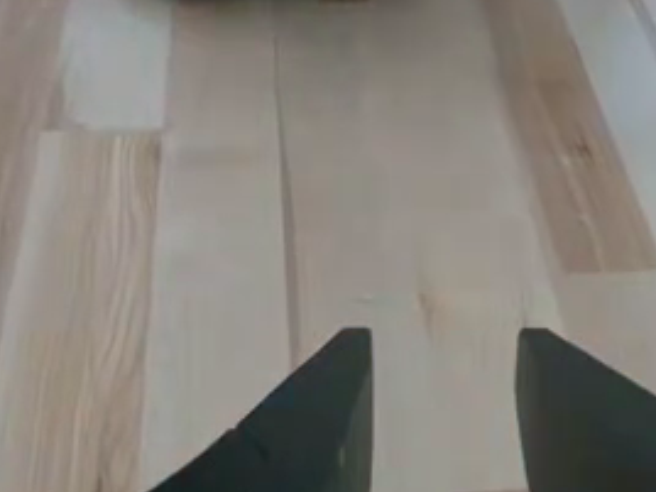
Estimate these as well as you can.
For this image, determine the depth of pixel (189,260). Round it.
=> 27 centimeters.
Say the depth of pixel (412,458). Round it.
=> 23 centimeters.
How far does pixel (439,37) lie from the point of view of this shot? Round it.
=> 35 centimeters.
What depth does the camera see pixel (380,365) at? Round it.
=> 25 centimeters.
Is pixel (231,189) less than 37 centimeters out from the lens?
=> Yep.
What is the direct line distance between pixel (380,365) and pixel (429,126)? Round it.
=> 11 centimeters.
